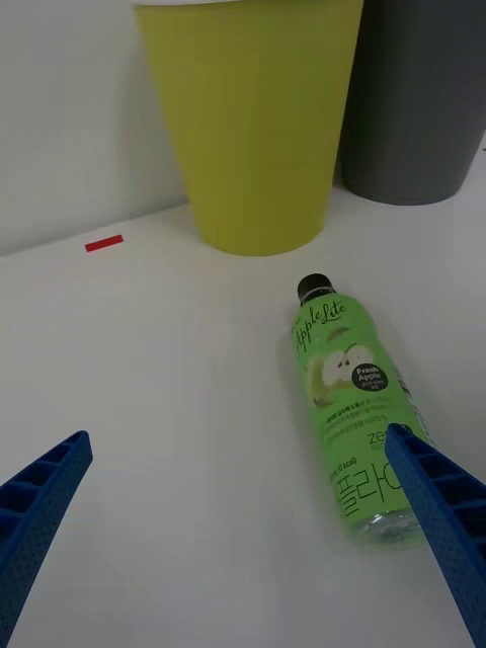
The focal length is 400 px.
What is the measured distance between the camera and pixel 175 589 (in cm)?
22.9

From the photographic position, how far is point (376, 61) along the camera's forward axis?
0.398 meters

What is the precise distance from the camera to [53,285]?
44.0 cm

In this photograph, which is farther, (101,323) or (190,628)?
(101,323)

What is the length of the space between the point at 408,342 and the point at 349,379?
120 mm

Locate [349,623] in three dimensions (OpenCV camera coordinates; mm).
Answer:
(58, 159, 211)

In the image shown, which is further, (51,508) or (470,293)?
(470,293)

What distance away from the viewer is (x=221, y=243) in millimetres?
448

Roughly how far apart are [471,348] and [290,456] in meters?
0.177

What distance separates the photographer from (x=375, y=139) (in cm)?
45.3

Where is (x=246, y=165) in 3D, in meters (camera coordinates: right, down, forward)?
(0.005, -0.147, 0.362)

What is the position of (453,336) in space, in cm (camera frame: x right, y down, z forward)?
(18.0, 0.9, 33.7)

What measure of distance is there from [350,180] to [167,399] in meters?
0.377

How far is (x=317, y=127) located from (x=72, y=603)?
396 mm

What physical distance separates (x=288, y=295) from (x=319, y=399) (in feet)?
0.530

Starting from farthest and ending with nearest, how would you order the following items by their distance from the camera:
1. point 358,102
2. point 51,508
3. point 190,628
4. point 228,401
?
point 358,102, point 228,401, point 190,628, point 51,508

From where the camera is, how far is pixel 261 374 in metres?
0.329

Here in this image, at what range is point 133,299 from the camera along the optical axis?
1.349 ft

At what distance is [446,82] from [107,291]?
0.397m

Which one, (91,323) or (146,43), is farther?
(91,323)

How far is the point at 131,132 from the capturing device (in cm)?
45.6

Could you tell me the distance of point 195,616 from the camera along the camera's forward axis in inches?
8.66

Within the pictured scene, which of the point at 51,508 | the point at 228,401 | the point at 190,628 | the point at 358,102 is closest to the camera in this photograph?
the point at 51,508
